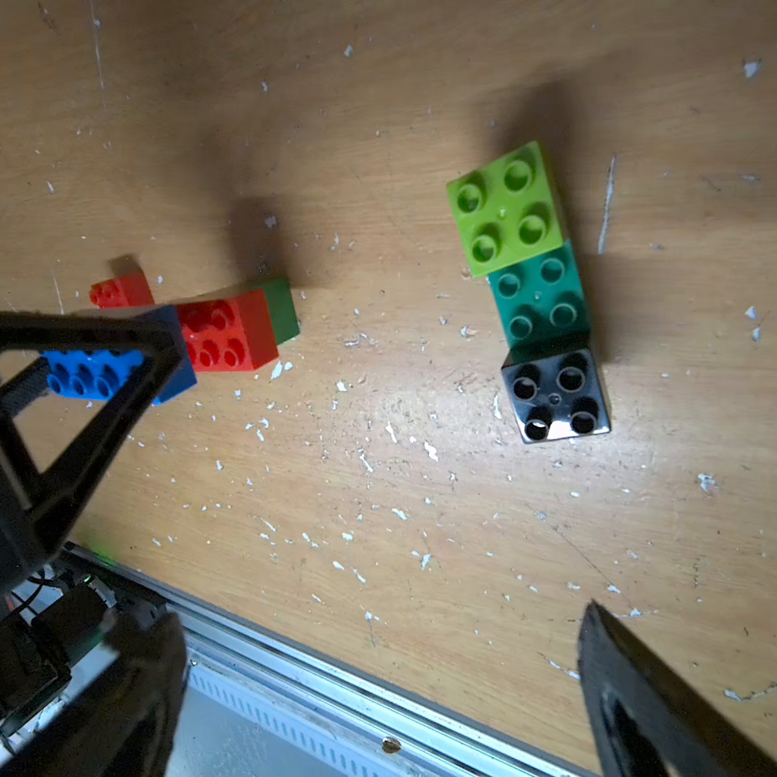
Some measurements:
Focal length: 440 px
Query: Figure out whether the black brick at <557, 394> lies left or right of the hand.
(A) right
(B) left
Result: A
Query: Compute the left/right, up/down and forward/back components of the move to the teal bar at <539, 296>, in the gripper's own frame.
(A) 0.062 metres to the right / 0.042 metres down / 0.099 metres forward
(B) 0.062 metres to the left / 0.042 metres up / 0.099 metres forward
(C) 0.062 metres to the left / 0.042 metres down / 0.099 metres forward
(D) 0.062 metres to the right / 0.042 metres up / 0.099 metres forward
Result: D
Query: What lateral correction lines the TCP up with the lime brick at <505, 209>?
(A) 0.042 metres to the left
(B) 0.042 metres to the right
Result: B
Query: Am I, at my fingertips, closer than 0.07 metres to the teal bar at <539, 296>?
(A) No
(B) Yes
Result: A
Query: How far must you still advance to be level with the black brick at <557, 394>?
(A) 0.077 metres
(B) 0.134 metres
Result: A
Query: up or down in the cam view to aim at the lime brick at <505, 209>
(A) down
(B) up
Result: B
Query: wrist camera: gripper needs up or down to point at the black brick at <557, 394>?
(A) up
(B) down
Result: A
